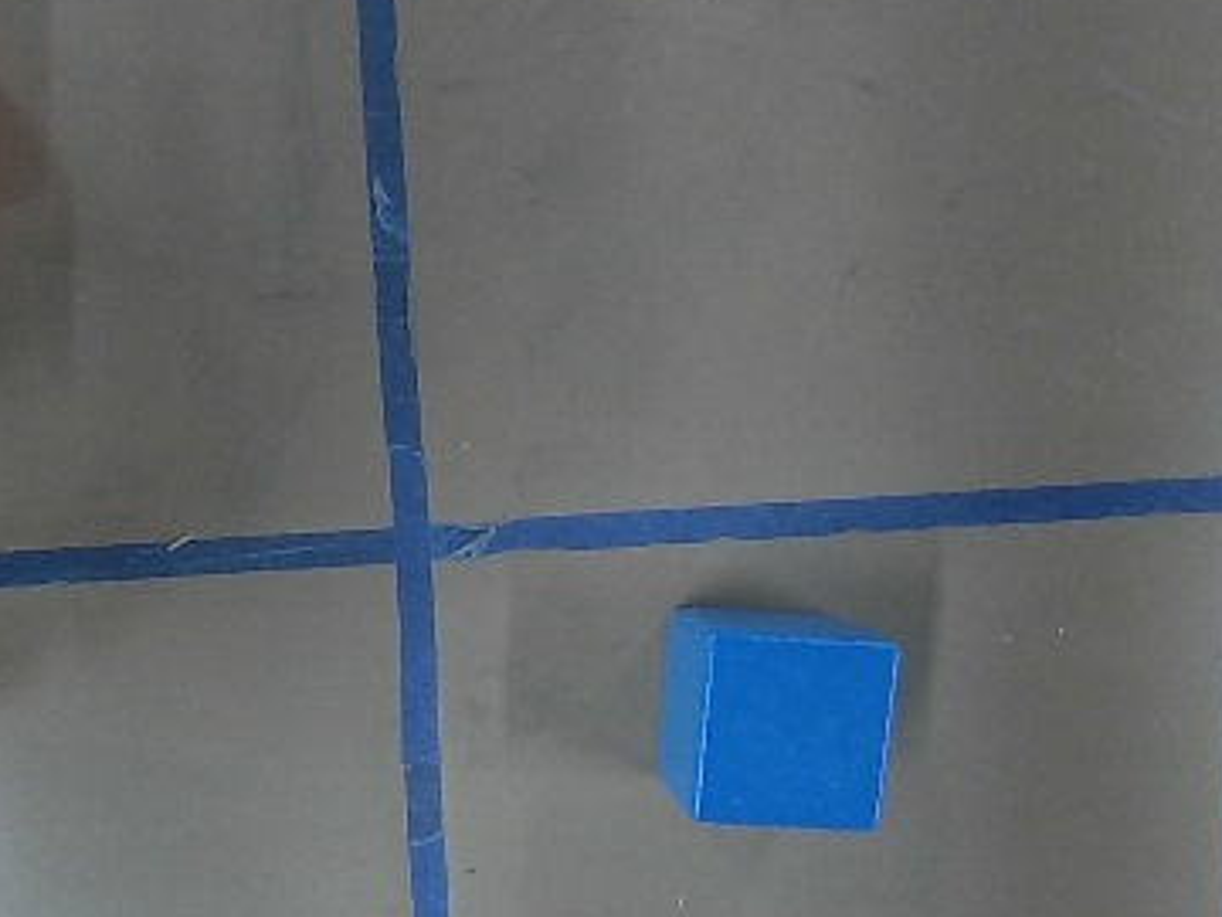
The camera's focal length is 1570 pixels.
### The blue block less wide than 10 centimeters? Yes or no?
yes

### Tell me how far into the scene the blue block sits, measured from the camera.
39.1 centimeters

